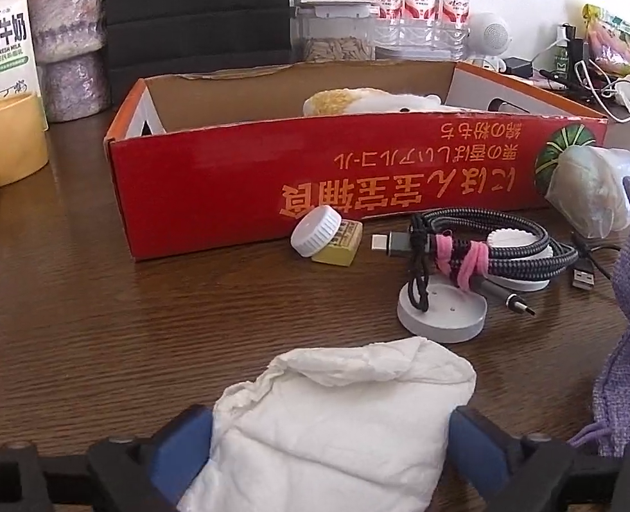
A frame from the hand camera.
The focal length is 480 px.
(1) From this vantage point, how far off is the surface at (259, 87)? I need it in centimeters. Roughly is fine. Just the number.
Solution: 43
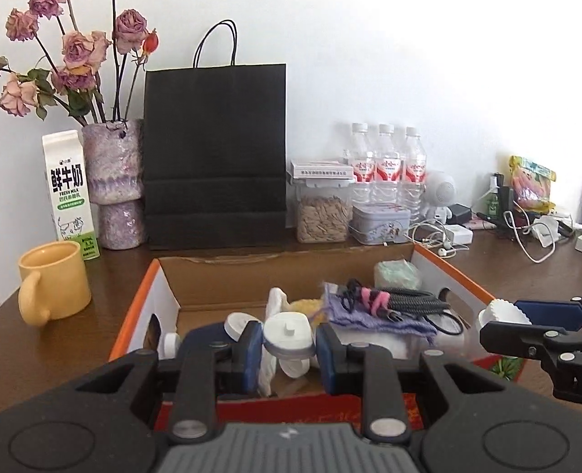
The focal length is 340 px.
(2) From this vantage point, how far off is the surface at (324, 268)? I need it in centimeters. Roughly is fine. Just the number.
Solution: 40
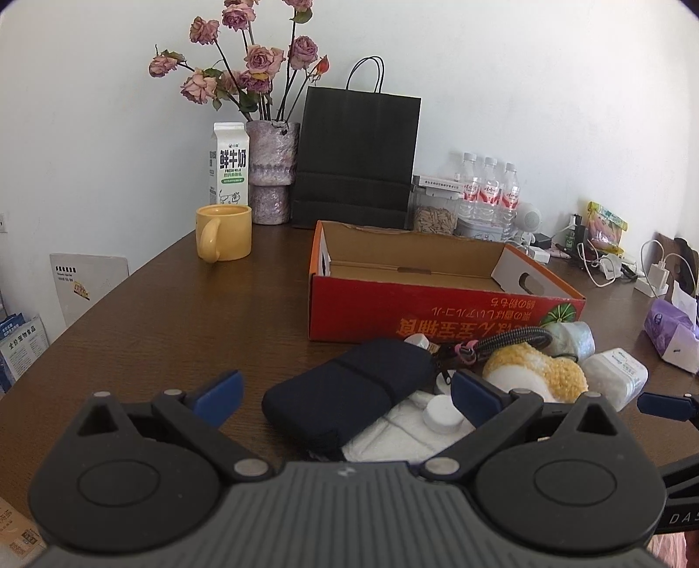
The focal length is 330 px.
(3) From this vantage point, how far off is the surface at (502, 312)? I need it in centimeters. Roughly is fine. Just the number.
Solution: 31
